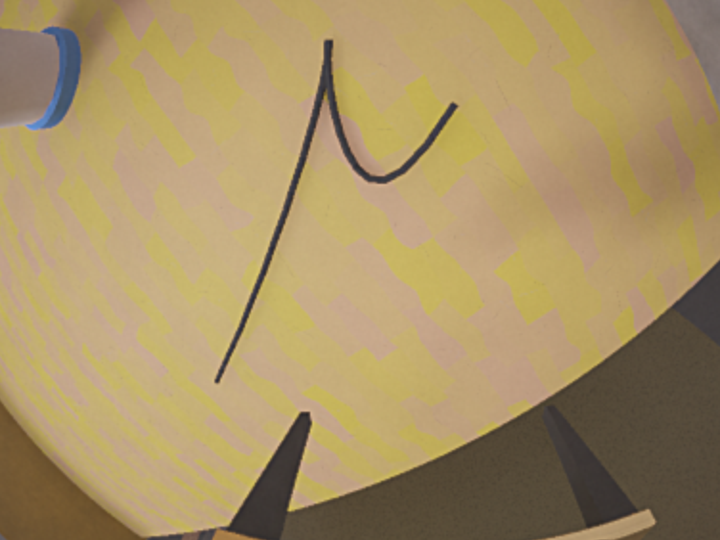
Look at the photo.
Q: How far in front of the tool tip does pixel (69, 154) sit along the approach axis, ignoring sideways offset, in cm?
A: ~10.1 cm.
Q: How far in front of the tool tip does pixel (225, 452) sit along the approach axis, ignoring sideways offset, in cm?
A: ~10.9 cm.
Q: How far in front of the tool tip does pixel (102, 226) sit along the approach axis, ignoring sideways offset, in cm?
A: ~10.2 cm.
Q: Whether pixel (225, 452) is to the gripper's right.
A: Nope.
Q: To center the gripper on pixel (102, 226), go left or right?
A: Left.
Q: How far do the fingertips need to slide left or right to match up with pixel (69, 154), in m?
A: Left: 0.284 m.
